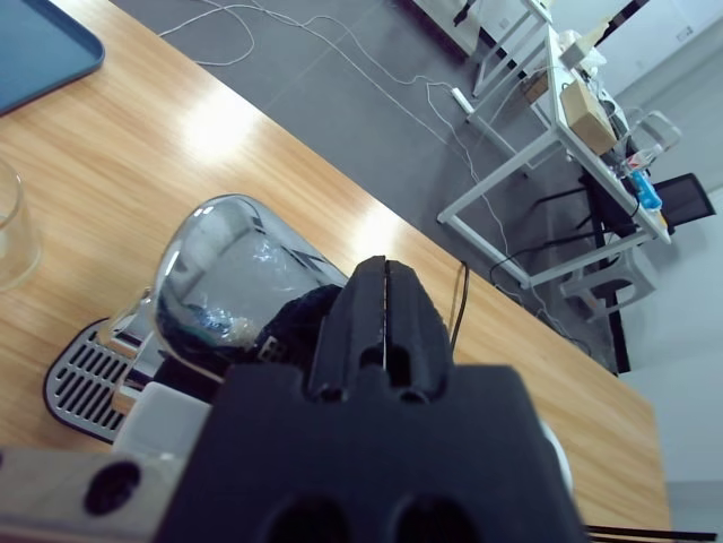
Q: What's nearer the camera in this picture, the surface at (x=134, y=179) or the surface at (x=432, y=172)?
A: the surface at (x=134, y=179)
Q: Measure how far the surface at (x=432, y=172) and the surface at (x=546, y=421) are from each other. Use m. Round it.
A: 1.8 m
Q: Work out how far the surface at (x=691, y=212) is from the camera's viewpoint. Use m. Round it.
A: 2.4 m
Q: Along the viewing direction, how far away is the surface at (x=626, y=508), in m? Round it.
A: 0.6 m
